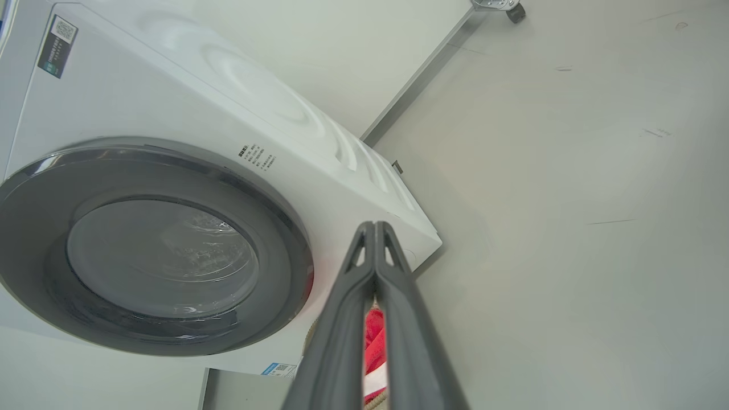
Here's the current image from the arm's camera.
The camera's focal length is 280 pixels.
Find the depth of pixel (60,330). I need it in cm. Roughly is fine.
47 cm.
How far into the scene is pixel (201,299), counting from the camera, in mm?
548 mm.
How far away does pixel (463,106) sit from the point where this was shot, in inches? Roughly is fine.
31 in.
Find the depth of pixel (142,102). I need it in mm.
316 mm.
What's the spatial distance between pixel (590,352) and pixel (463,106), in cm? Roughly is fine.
65 cm.
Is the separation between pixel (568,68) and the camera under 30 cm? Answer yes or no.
No.
